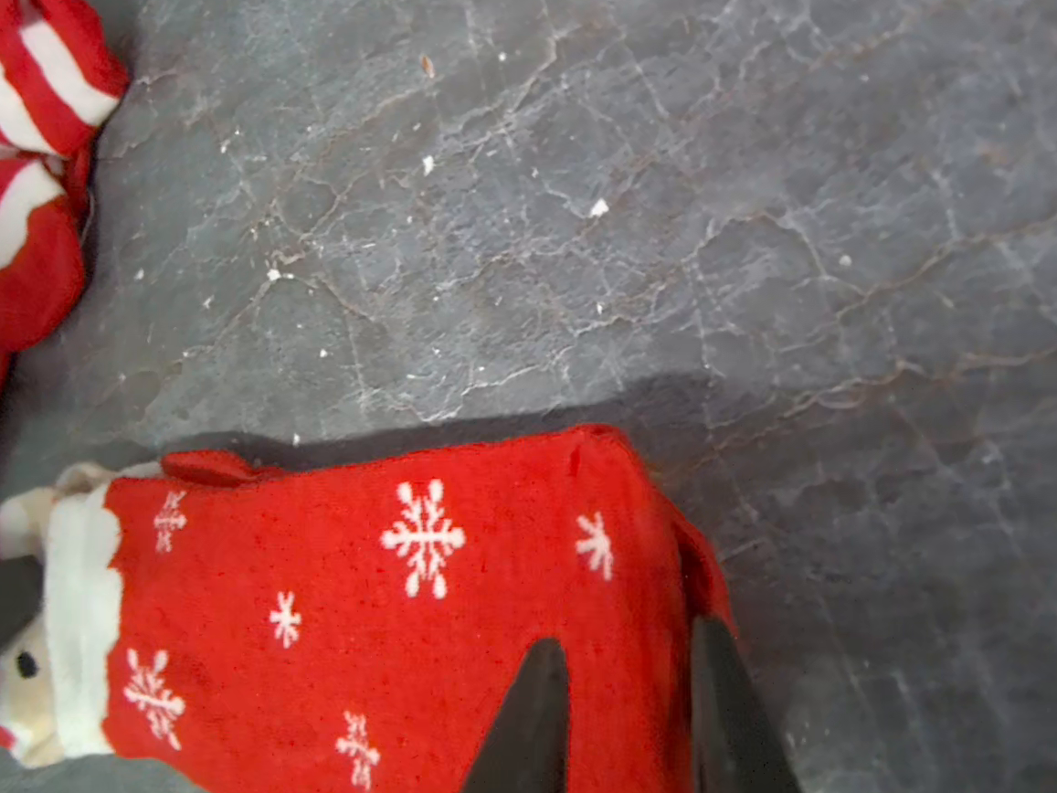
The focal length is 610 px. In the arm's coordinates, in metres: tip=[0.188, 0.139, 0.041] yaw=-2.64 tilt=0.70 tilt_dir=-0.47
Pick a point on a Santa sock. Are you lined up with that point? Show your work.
Santa sock: pixel (283, 633)
Spot straight below the gripper: (694, 618)
Gap right in the picture ≈ -0.091 m
Gap up in the picture ≈ -0.010 m
Picture right, in the arm's axes = (cos(yaw), sin(yaw)) = (cos(-2.64), sin(-2.64)) = (-0.877, -0.481)
Picture up, in the arm's axes = (-sin(yaw), cos(yaw)) = (0.481, -0.877)
Move = gap right · picture right + gap up · picture up = -0.091 · (-0.877, -0.481) + (-0.010) · (0.481, -0.877) = (0.075, 0.053) m
Target = tip + move = (0.188, 0.139) + (0.075, 0.053) = (0.263, 0.192) m
Distance to move = √(0.075² + 0.053²) = 0.092 m
Lined up (within 0.02 m)? 0.092 ≥ 0.02, so no
